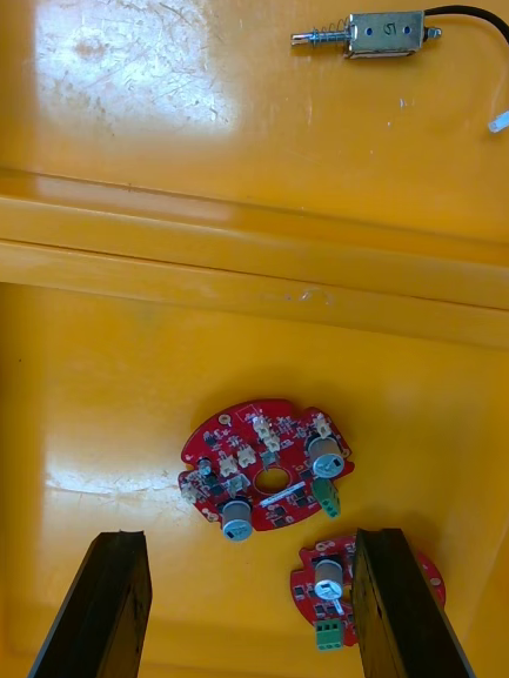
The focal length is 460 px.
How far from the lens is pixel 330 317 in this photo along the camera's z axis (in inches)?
6.63

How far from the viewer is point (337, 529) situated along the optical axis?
279 mm

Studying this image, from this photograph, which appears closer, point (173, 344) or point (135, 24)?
point (135, 24)

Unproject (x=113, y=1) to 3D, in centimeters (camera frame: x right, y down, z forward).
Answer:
(-6.0, -14.3, 19.0)

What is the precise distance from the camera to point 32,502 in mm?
274

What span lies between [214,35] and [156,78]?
3.1 centimetres

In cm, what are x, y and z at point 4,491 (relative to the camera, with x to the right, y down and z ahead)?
(-14.7, 9.0, 27.1)

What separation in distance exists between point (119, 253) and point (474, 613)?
0.313m

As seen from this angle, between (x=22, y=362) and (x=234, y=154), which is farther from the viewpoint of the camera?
(x=22, y=362)

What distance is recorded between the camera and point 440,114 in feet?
0.670

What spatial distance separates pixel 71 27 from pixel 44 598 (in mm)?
327

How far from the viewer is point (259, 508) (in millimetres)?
264

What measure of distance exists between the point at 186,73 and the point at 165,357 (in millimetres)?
135

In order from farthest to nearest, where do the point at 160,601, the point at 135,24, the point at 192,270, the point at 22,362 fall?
the point at 160,601, the point at 22,362, the point at 135,24, the point at 192,270

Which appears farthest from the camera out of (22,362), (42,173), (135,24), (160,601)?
(160,601)

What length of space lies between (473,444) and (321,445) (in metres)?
0.091

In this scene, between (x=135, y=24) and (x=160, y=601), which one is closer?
(x=135, y=24)

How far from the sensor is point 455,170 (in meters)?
0.212

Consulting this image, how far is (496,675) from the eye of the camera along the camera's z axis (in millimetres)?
278

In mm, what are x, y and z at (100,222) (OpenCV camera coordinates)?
(-53, -40, 157)

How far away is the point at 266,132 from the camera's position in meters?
0.207

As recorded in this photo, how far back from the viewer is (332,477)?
259mm

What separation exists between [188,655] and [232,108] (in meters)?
0.338
